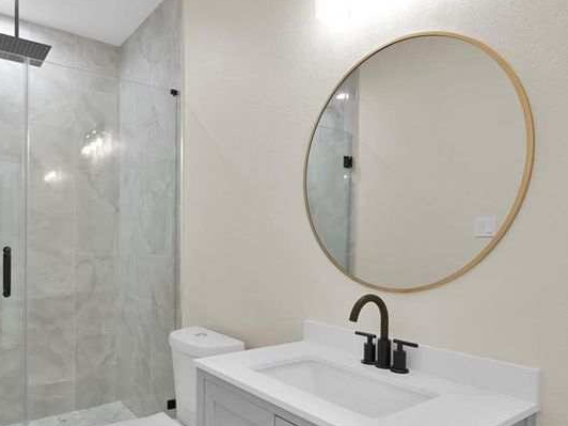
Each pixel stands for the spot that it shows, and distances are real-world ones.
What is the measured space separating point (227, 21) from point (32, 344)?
1907 mm

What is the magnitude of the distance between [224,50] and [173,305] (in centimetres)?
133

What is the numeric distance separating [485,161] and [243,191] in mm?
1022

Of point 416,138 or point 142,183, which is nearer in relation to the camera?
point 416,138

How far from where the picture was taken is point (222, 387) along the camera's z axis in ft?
4.15

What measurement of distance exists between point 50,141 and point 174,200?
0.77 m

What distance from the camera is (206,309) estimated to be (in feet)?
7.09

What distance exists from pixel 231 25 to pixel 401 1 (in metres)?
0.93

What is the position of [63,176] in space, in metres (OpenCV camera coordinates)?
(-1.26, -0.20, 2.47)

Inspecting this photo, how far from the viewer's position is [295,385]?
140 centimetres

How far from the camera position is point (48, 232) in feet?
7.73

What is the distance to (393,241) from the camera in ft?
4.52

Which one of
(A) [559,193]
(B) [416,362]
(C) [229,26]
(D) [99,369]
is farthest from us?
(D) [99,369]

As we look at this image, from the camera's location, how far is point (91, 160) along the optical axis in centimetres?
260

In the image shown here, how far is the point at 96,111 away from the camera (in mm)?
2625

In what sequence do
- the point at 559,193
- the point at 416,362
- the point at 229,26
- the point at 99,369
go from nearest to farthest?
the point at 559,193 < the point at 416,362 < the point at 229,26 < the point at 99,369

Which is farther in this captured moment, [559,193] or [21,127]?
[21,127]

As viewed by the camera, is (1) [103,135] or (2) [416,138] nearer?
(2) [416,138]

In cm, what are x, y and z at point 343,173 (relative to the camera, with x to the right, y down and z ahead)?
(19, -13, 153)

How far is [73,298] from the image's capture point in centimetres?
251

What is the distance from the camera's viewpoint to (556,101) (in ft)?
3.57

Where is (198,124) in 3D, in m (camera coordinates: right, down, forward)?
(-0.45, -0.45, 2.32)

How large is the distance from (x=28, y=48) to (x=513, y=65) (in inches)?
90.0
